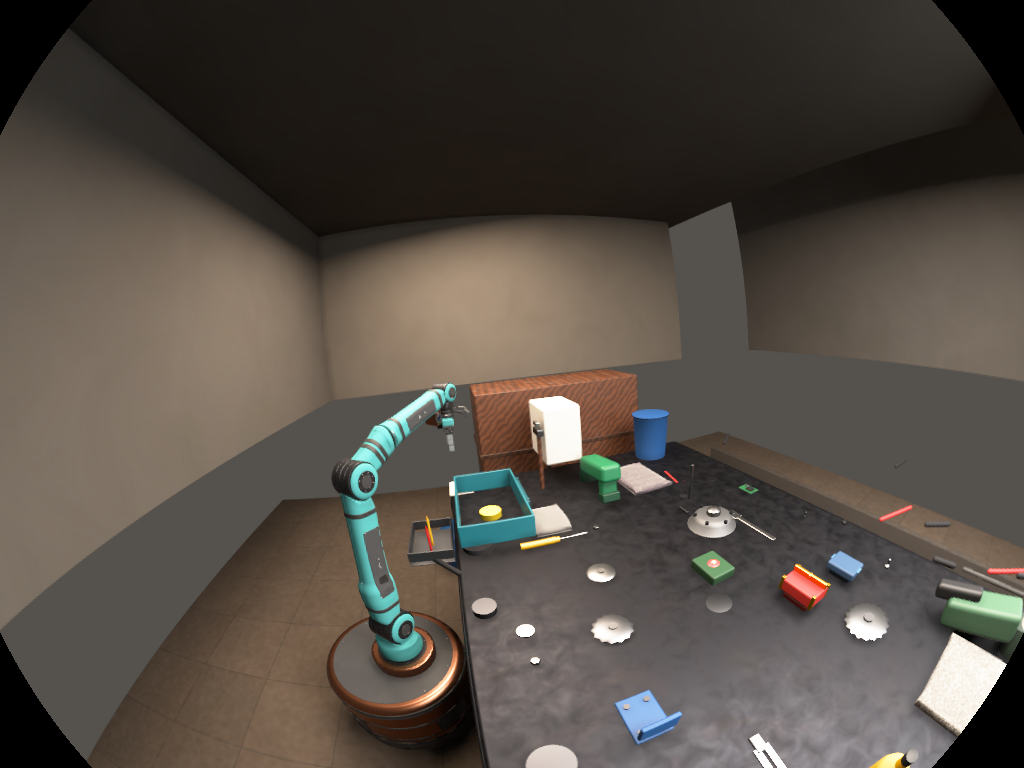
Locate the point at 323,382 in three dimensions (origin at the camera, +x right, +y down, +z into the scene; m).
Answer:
(-1.477, -0.012, 2.411)

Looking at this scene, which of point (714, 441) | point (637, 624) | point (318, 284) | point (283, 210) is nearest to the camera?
point (637, 624)

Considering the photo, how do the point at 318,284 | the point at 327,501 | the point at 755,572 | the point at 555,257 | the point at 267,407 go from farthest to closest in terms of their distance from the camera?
1. the point at 327,501
2. the point at 555,257
3. the point at 318,284
4. the point at 267,407
5. the point at 755,572

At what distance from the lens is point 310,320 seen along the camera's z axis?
7.288ft

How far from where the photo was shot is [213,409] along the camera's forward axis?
1026 mm

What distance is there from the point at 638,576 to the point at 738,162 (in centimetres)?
234.4

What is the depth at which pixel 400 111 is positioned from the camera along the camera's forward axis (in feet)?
3.539

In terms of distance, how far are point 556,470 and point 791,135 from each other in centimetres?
240.8

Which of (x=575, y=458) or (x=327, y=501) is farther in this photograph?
(x=327, y=501)

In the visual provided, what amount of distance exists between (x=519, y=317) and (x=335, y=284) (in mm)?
1557

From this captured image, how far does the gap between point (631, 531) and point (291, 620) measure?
2.173 metres

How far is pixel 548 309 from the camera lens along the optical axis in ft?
9.249

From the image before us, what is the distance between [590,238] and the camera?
9.218 ft

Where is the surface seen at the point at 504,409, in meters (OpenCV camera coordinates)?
(-0.046, 0.155, 2.081)

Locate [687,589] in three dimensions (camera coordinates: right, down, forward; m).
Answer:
(0.547, 0.641, 0.838)

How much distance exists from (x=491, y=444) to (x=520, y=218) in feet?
6.167

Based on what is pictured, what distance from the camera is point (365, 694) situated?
79.5 cm

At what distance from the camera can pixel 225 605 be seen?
4.918ft

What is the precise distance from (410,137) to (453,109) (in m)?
0.291

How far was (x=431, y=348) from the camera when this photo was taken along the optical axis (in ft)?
8.797

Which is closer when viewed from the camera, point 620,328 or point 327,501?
point 620,328

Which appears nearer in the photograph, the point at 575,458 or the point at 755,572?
the point at 755,572

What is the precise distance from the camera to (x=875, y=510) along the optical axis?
1.609 meters
